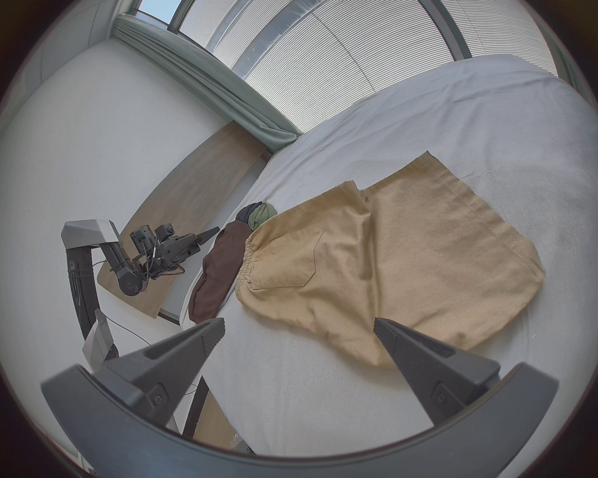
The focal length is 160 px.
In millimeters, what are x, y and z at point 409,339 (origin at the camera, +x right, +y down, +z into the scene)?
(51, 45, 57)

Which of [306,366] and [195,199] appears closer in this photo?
[306,366]

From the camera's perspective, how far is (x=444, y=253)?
0.140m

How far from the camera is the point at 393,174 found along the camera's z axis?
23.6 cm

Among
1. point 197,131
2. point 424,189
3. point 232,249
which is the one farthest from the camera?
point 197,131

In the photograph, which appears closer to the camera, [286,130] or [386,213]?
[386,213]

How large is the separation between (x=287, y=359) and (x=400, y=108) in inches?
28.48

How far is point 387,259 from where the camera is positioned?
0.577ft

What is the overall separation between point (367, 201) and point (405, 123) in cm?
29.8

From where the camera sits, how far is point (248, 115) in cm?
100.8

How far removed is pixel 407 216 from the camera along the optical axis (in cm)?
19.5

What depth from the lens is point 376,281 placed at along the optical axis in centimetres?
17.5

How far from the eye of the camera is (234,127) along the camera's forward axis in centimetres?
112.9

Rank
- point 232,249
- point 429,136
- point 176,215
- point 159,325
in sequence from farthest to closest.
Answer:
point 176,215
point 159,325
point 232,249
point 429,136

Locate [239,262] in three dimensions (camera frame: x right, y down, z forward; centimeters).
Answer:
(-17.1, 6.7, 45.5)

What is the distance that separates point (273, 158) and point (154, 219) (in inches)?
36.27

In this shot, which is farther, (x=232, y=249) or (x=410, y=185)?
(x=232, y=249)

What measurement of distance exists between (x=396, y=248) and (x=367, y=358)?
0.424 ft

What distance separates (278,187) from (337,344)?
608 millimetres

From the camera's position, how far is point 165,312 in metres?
0.680

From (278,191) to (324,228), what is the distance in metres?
0.411

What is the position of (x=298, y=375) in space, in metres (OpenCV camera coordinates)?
(0.001, 0.179, 0.174)

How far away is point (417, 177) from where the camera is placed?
0.205 m
